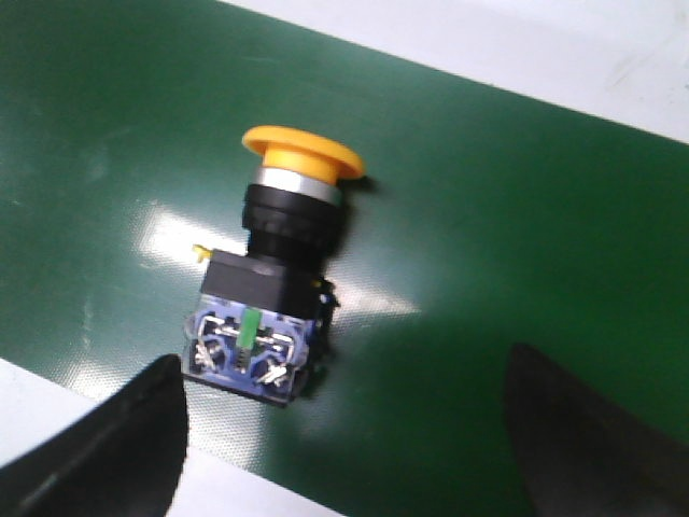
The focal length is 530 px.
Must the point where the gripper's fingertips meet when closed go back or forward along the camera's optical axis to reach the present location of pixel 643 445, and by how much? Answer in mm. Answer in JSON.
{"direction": "back", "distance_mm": 41}

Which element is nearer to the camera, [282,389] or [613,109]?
[282,389]

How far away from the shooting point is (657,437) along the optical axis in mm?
78

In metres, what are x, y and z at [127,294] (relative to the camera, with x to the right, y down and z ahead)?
(-0.074, 0.017, 0.186)

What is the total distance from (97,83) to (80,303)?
81 mm

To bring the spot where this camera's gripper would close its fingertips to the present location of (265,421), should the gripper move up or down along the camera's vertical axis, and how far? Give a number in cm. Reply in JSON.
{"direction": "down", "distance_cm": 2.5}

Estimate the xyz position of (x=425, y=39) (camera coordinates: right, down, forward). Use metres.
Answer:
(0.032, -0.077, 0.200)

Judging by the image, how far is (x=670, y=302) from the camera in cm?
16.9

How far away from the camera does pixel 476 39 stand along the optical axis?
0.198m

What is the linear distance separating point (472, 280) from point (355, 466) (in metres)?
0.070

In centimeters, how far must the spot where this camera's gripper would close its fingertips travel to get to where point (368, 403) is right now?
5.9

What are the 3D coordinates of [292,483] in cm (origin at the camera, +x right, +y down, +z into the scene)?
(-1.6, 7.6, 17.0)

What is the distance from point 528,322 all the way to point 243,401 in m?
0.096

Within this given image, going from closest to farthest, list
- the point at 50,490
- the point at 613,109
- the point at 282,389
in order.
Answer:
the point at 50,490 < the point at 282,389 < the point at 613,109

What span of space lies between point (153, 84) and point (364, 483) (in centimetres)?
15.7

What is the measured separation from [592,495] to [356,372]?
10.0cm

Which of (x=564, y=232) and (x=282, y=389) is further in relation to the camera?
(x=564, y=232)

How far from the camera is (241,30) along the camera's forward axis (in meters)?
0.197

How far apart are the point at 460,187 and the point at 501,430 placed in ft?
0.260

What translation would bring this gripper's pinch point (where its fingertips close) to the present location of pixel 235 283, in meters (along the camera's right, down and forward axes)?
(-0.032, -0.022, 0.029)

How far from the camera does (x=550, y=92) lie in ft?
0.627

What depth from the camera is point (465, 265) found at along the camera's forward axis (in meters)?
0.176

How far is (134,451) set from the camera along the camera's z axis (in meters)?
0.087

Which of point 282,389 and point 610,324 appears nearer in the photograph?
point 282,389

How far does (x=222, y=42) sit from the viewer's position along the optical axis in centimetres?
19.7

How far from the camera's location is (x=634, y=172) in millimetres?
176

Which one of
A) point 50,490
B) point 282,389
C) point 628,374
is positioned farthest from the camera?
point 628,374
